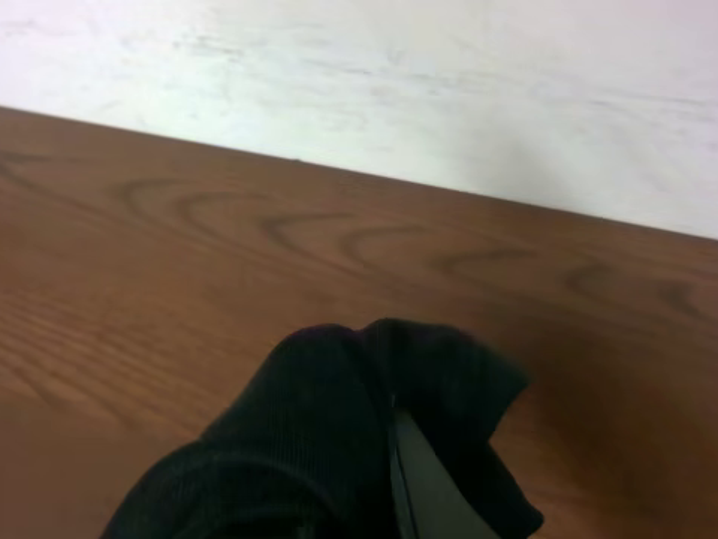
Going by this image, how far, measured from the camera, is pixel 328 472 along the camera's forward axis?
8.0cm

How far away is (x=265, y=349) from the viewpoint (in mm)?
468

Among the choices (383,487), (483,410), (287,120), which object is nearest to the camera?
(383,487)

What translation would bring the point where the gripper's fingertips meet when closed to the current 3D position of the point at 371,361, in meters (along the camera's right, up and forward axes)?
(0.003, 0.014, 0.015)

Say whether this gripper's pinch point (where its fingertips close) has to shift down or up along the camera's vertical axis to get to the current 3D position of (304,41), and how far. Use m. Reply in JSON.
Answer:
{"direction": "up", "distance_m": 0.256}

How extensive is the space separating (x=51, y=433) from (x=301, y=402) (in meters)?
0.45

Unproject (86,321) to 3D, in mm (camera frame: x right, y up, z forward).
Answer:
(-280, -53, 496)

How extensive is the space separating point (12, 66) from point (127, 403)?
0.49 metres

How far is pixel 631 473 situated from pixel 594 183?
0.909 ft

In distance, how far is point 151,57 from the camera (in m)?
0.54

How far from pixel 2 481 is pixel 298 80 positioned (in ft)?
1.51

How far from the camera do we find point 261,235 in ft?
1.79

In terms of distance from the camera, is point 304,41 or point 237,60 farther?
point 237,60

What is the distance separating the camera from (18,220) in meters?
0.58

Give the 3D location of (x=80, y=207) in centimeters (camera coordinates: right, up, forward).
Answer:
(-33.8, 7.5, 58.3)

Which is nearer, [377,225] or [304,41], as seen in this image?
[304,41]

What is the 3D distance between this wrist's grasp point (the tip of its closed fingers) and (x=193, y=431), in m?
0.38

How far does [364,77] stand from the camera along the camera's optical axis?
0.48 meters

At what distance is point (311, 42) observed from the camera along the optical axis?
46.8 cm

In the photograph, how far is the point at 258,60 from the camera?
1.650ft

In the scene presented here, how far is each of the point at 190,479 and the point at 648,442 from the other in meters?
0.43

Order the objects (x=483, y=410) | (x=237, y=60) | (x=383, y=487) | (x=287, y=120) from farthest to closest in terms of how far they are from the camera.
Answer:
(x=287, y=120) → (x=237, y=60) → (x=483, y=410) → (x=383, y=487)

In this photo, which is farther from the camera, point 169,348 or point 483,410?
point 169,348

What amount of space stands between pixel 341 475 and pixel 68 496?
431 mm

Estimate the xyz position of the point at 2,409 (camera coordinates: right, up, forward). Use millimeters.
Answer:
(-332, -130, 448)

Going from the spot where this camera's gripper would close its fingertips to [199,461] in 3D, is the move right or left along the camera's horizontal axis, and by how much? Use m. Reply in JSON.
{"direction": "left", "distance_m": 0.027}

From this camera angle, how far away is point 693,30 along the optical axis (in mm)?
362
